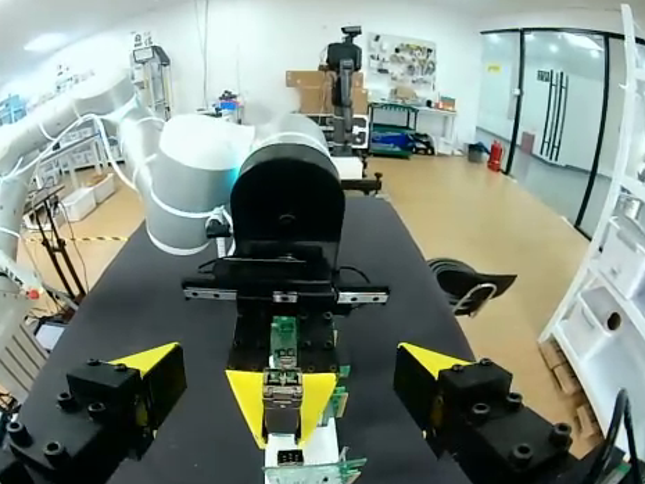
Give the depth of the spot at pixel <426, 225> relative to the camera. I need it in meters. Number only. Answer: 2.22
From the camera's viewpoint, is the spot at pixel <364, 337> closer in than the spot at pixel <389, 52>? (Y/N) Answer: Y
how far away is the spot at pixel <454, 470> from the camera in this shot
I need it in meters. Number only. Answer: 0.23
